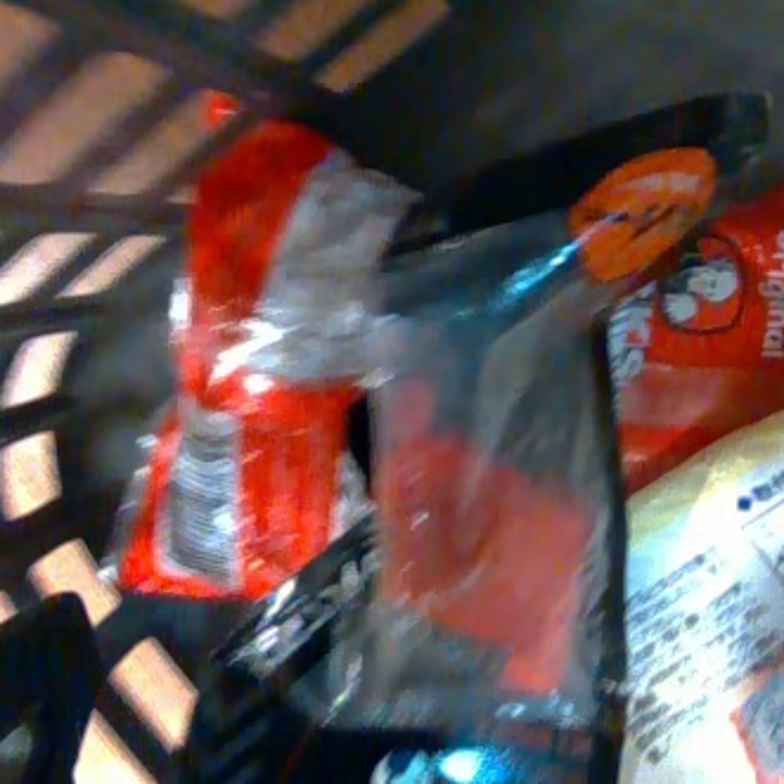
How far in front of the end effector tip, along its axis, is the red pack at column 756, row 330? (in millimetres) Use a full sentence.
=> Moving straight along its axis, the tool tip reaches the level of the red pack at column 756, row 330 after 55mm.
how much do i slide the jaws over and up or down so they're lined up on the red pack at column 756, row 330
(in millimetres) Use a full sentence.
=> For a straight-on approach to the red pack at column 756, row 330, shift the end effector 51mm to the right and 16mm up.
